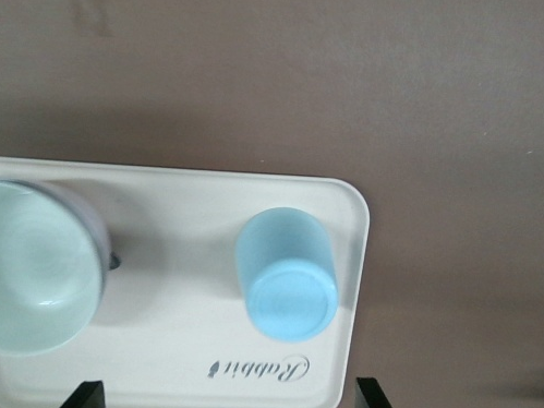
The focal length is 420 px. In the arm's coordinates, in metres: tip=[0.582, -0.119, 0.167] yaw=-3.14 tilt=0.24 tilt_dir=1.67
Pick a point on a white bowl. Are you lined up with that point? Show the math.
White bowl: at (4, 267)
Where the gripper would land: (238, 252)
Error right in the image ≈ -0.174 m
Error up in the image ≈ -0.013 m
Image right, in the arm's axes = (cos(yaw), sin(yaw)) = (cos(-3.14), sin(-3.14)) = (-1.000, -0.002)
Image up, in the arm's axes = (-sin(yaw), cos(yaw)) = (0.002, -1.000)
Move = error right × image right + error up × image up = -0.174 × (-1.000, -0.002) + (-0.013) × (0.002, -1.000) = (0.174, 0.013) m
Target = tip + move = (0.582, -0.119) + (0.174, 0.013) = (0.756, -0.106) m
Length of the move = √(0.174² + 0.013²) = 0.174 m
Lined up (within 0.02 m)? 0.174 ≥ 0.02, so no
